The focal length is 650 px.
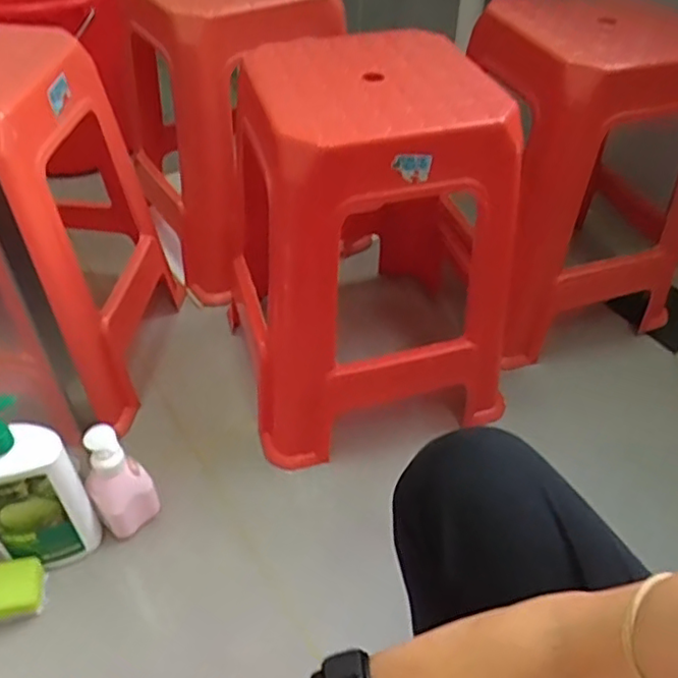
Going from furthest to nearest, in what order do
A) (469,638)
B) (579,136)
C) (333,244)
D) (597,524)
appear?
(579,136)
(333,244)
(597,524)
(469,638)

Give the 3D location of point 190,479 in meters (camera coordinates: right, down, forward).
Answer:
(-0.199, 0.189, 0.871)

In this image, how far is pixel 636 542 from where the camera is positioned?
113.4cm

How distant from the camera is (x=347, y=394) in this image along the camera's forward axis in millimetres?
816

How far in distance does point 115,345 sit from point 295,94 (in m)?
0.420

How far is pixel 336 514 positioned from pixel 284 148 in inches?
18.64

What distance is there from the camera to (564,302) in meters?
1.299

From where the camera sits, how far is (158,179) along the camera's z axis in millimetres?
1109

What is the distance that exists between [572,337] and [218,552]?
0.618m

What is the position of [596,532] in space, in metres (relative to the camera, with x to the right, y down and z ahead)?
(0.173, 0.131, 0.437)

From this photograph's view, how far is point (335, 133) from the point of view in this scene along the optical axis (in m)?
0.643

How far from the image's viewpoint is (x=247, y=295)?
0.901 metres

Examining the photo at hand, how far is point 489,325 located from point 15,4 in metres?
1.095

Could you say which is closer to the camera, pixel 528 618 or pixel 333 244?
pixel 528 618

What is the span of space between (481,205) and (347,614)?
49.5 centimetres

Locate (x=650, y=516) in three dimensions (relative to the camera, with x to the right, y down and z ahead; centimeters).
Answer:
(53.9, 30.8, 112.4)

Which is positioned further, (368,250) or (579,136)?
(368,250)

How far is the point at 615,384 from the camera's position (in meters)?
1.080

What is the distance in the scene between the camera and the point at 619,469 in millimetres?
1120

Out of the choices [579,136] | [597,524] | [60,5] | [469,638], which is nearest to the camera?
[469,638]

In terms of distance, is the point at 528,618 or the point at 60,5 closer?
the point at 528,618

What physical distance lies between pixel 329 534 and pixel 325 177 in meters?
0.459

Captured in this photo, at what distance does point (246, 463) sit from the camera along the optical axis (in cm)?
89.0
